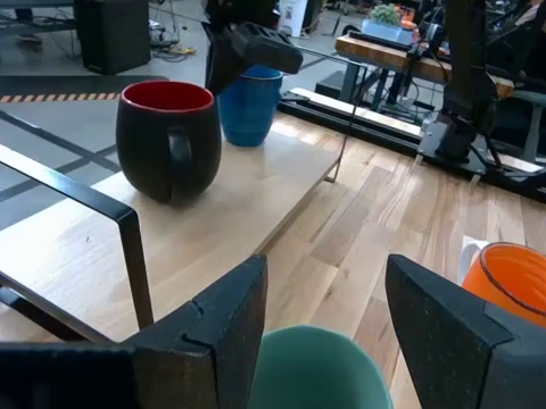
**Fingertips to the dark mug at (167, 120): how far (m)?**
Close to 0.268 m.

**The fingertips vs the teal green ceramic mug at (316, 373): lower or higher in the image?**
The fingertips are higher in the image.

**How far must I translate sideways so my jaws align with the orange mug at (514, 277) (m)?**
My estimate is 0.191 m to the right.

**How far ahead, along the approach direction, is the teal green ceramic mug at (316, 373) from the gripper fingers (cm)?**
The teal green ceramic mug at (316, 373): 9.1 cm.

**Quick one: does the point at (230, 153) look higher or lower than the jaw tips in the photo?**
The point at (230, 153) is higher in the photo.

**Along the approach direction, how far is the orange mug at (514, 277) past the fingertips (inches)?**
Close to 8.0 in.

